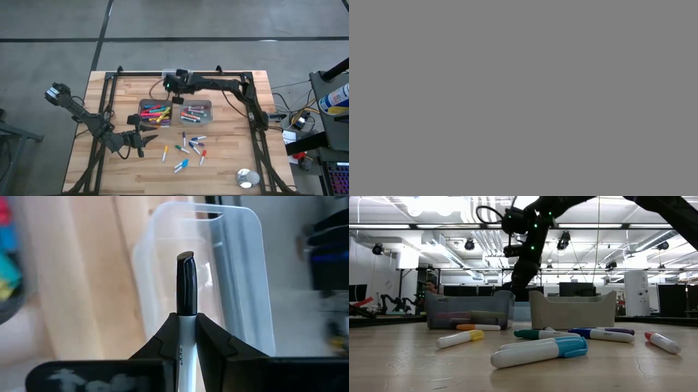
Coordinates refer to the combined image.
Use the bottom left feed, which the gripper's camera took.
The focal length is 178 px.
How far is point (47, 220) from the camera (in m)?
0.176
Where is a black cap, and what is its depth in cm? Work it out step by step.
Position in the image: (185, 288)
Opposite edges: (187, 251), (187, 315)
Apparent size = 315 - 251 = 64 px
Real size ≈ 3.7 cm
Depth = focal length * real size / apparent size = 178 * 3.7 / 64 = 10.3 cm
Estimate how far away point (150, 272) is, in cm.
23.2
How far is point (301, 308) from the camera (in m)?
2.123
